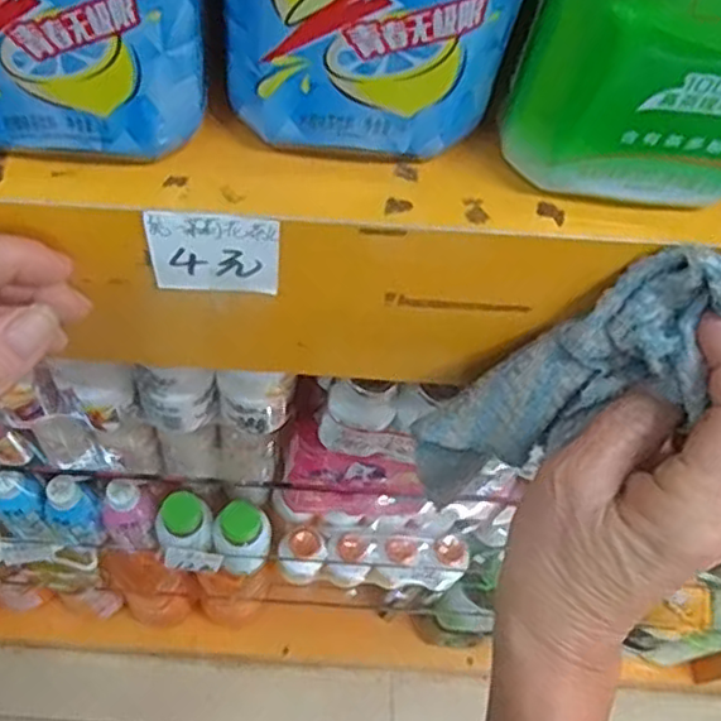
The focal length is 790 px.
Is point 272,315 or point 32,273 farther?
point 272,315

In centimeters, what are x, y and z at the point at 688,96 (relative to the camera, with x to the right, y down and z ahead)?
(9.5, -7.7, 24.1)

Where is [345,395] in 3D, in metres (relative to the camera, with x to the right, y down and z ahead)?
(-0.010, 0.022, 0.482)

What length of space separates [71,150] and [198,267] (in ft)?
0.20

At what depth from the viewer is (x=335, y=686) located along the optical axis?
121.5cm

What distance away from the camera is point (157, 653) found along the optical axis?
3.950ft

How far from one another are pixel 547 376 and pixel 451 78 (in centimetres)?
12.9

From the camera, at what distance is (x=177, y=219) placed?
0.27 m

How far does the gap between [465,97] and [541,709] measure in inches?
8.51

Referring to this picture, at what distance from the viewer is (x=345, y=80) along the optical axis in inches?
9.88

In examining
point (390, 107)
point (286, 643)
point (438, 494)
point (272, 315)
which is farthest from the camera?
point (286, 643)

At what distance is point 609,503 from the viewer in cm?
28.8

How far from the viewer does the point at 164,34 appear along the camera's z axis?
23.0 cm

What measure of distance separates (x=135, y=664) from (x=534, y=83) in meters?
1.18

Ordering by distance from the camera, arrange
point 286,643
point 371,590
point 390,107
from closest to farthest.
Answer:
point 390,107, point 371,590, point 286,643

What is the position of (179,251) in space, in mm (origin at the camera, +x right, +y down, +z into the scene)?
(-67, -40, 285)

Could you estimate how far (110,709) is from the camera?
1214 mm

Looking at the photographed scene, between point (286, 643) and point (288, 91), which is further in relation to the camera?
point (286, 643)

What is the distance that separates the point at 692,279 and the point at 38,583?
3.392 feet

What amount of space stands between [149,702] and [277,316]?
1.09 m

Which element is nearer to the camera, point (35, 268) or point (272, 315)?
point (35, 268)

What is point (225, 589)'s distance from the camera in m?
1.00

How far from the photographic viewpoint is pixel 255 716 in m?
1.22
